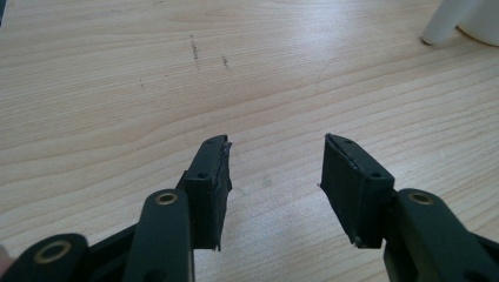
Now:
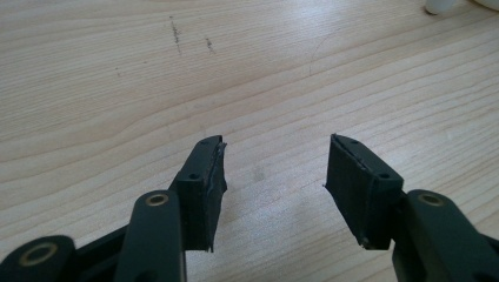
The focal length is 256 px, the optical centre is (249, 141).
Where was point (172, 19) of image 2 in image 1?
[192, 38]
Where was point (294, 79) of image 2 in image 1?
[302, 97]
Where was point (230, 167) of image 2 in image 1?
[240, 173]
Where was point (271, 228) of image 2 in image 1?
[277, 230]
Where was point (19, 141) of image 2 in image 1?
[51, 141]
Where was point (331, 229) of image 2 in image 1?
[332, 234]
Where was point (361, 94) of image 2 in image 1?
[362, 113]
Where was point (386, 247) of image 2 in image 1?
[378, 246]
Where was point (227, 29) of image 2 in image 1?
[242, 50]
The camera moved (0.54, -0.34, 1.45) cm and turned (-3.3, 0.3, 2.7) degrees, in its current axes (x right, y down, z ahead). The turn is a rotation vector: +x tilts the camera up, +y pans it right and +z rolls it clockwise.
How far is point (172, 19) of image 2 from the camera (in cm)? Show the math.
Same point in image 1: (192, 38)
Lens distortion: small
With the camera's turn undone = (192, 38) rotated by (3.3, -0.3, -2.7) degrees = (184, 23)
Parallax in x = 184 − 172 = 12 px
Pixels from centre = 184 − 249 = -65 px
Depth = (focal length × move right − pixels from centre × move ahead) / parallax = (256 × 0.54 − (-65) × 1.45) / 12 = (138.24 − (-94.25)) / 12 = 232.49 / 12 = 19.4 cm
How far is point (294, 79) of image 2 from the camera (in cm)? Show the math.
Same point in image 1: (302, 97)
Lens distortion: small
With the camera's turn undone = (302, 97) rotated by (3.3, -0.3, -2.7) degrees = (299, 79)
Parallax in x = 299 − 294 = 5 px, too small to triangulate
Depth ≈ 16.4 cm
